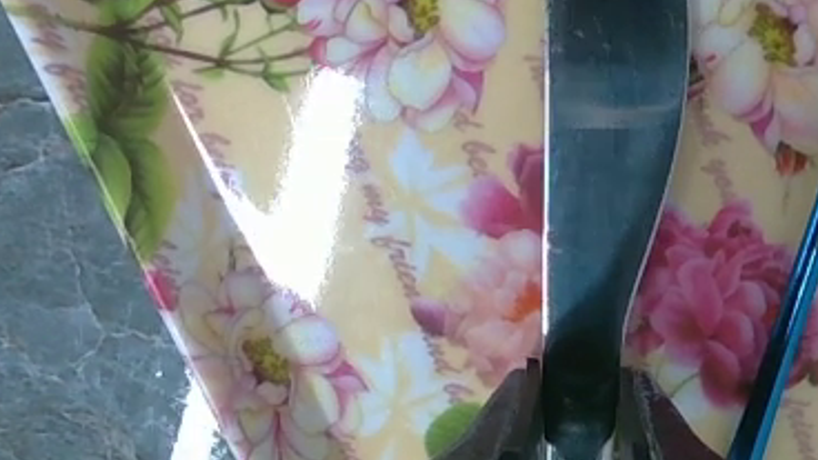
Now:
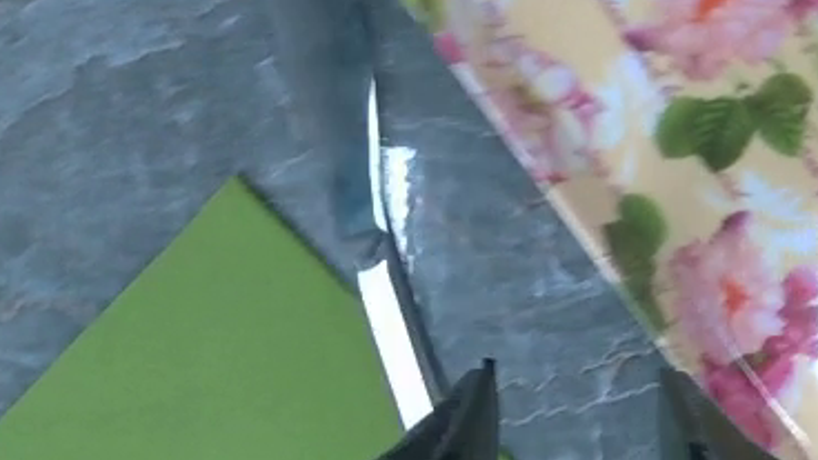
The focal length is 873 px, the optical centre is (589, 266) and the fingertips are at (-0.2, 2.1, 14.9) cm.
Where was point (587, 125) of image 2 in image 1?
[343, 402]
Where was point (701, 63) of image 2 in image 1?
[503, 370]
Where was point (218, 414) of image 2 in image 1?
out of view
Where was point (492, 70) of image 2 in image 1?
[222, 318]
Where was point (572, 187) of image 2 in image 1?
out of view
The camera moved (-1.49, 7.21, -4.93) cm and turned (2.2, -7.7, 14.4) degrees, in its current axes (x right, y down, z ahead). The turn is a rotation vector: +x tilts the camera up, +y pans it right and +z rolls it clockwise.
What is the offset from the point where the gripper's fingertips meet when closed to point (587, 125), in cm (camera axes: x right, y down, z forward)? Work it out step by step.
Same point in image 1: (343, 402)
Lens distortion: small
Corrected for the turn = (343, 402) rotated by (-2.2, 7.7, -14.4) degrees = (508, 474)
Disparity in y = 474 - 125 = 349 px
Pixels from centre = 474 - 266 = 208 px
Depth = (focal length * move down - pixels from centre * move ahead) / disparity = (873 * 7.21 - 208 * (-4.93)) / 349 = (6294.33 - (-1025.44)) / 349 = 7319.77 / 349 = 21.0 cm
Right of the camera = (x - centre x) * depth / focal length = (587 - 589) * 21.0 / 873 = 0.0 cm
Down from the camera = (y - centre y) * depth / focal length = (125 - 266) * 21.0 / 873 = -3.4 cm
From the fingertips = (right, down, depth) - fingertips = (0.0, -3.4, 21.0) - (-0.2, 2.1, 14.9) = (0.2, -5.5, 6.1) cm
Is that point where the fingertips would close? no
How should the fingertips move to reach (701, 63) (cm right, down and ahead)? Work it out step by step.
Same point in image 1: (503, 370)
Lens distortion: small
Corrected for the turn = (503, 370) rotated by (-2.2, 7.7, -14.4) degrees = (652, 407)
Disparity in y = 407 - 63 = 344 px
Pixels from centre = 407 - 266 = 141 px
Depth = (focal length * move down - pixels from centre * move ahead) / disparity = (873 * 7.21 - 141 * (-4.93)) / 344 = (6294.33 - (-695.13)) / 344 = 6989.46 / 344 = 20.3 cm
Right of the camera = (x - centre x) * depth / focal length = (701 - 589) * 20.3 / 873 = 2.6 cm
Down from the camera = (y - centre y) * depth / focal length = (63 - 266) * 20.3 / 873 = -4.7 cm
From the fingertips = (right, down, depth) - fingertips = (2.6, -4.7, 20.3) - (-0.2, 2.1, 14.9) = (2.8, -6.8, 5.4) cm
Is that point where the fingertips would close? no
